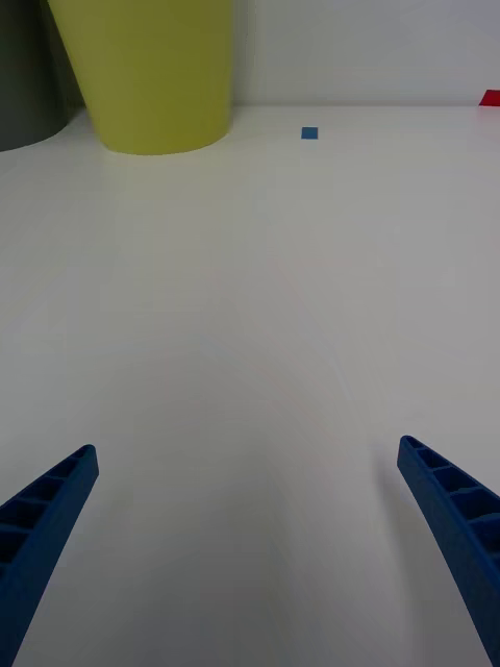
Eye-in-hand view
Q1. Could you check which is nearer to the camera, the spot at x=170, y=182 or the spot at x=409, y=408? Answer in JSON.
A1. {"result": "spot at x=409, y=408"}

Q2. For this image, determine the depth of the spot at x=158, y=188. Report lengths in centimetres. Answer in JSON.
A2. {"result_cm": 38}

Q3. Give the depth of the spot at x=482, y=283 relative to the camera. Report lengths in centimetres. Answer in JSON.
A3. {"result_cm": 27}

